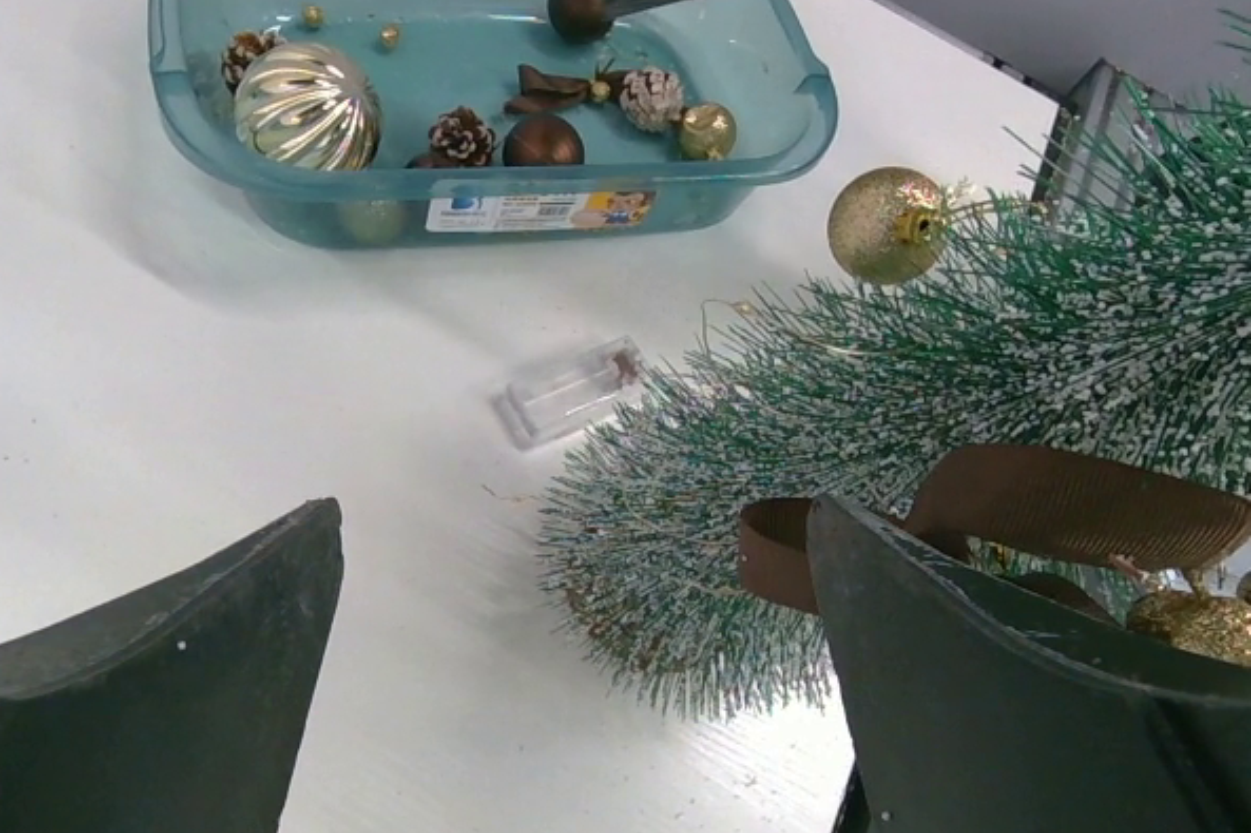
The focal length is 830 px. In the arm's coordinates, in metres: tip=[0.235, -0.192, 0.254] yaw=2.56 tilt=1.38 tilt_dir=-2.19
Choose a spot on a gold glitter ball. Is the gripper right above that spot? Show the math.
Gold glitter ball: pixel (887, 241)
Spot straight below the gripper: (469, 722)
Gap right in the picture ≈ 0.110 m
Gap up in the picture ≈ 0.120 m
Picture right, in the arm's axes = (cos(yaw), sin(yaw)) = (cos(2.56), sin(2.56)) = (-0.836, 0.549)
Picture up, in the arm's axes = (-sin(yaw), cos(yaw)) = (-0.549, -0.836)
Move = gap right · picture right + gap up · picture up = 0.110 · (-0.836, 0.549) + 0.120 · (-0.549, -0.836) = (-0.158, -0.040) m
New position = tip + move = (0.235, -0.192) + (-0.158, -0.040) = (0.077, -0.232) m
Distance to move = √((-0.158)² + (-0.040)²) = 0.163 m
Lined up (within 0.02 m)? 0.163 ≥ 0.02, so no
